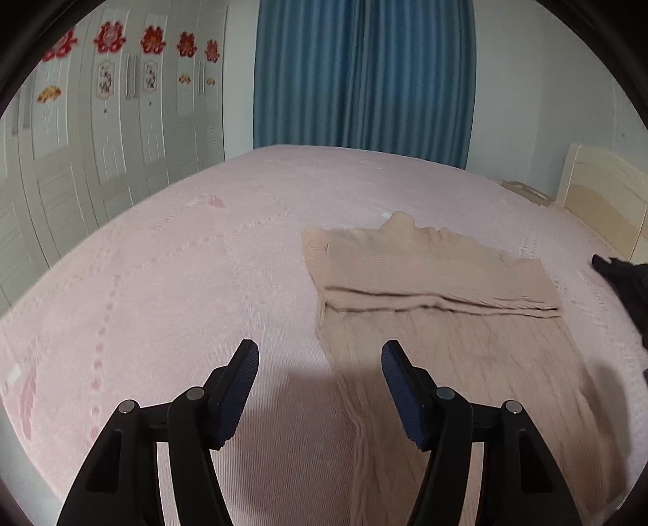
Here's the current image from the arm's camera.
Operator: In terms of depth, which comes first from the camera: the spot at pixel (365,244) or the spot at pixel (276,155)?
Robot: spot at pixel (365,244)
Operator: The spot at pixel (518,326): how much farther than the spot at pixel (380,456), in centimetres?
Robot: 9.2
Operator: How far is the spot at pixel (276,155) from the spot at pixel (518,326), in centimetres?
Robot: 116.7
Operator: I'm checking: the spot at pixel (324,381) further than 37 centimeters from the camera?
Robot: No.
